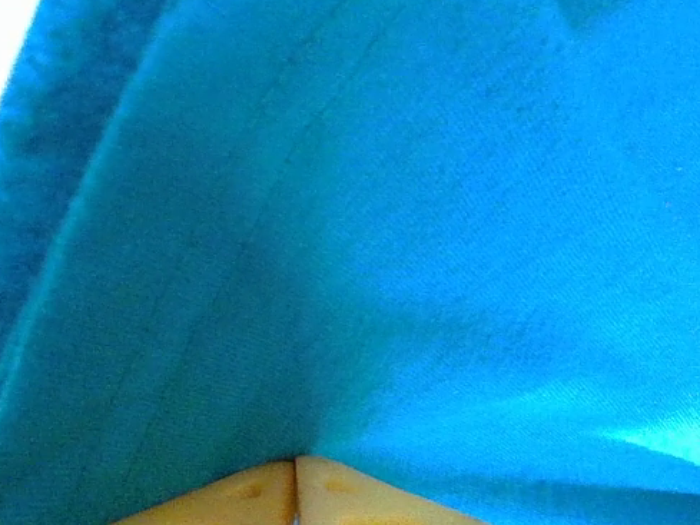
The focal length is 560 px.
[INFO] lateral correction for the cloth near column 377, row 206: Right 11 mm.
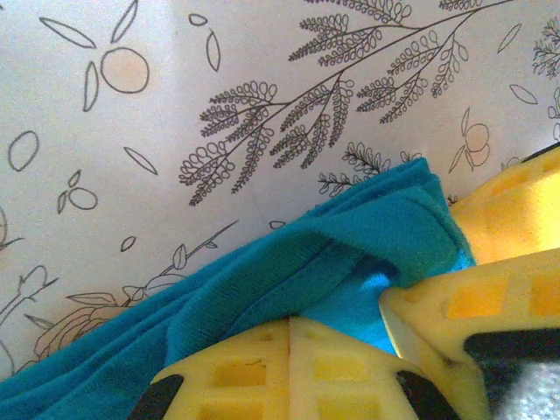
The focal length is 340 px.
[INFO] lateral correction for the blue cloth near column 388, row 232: Right 21 mm.
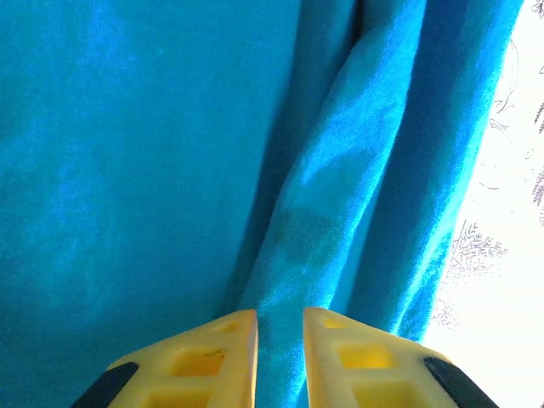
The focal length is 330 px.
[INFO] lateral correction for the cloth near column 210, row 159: Left 22 mm.
